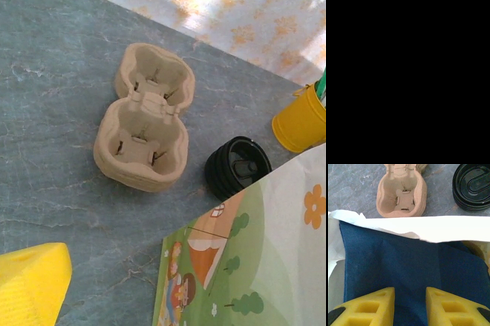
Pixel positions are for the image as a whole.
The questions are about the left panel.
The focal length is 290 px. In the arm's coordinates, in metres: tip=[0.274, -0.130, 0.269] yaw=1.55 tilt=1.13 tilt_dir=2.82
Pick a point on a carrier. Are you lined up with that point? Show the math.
Carrier: pixel (145, 129)
Going straight down, the gripper lands at: (61, 314)
Error right in the image ~ 0.045 m
Error up in the image ~ 0.208 m
Image right, in the arm's axes = (cos(yaw), sin(yaw)) = (cos(1.55), sin(1.55)) = (0.021, 1.000)
Image up, in the arm's axes = (-sin(yaw), cos(yaw)) = (-1.000, 0.021)
Move = error right * image right + error up * image up = 0.045 * (0.021, 1.000) + 0.208 * (-1.000, 0.021) = (-0.207, 0.049) m
New position = tip + move = (0.274, -0.130) + (-0.207, 0.049) = (0.067, -0.081) m
Length of the move = sqrt((-0.207)**2 + 0.049**2) = 0.213 m
Lined up (within 0.02 m)? 0.213 >= 0.02, so no
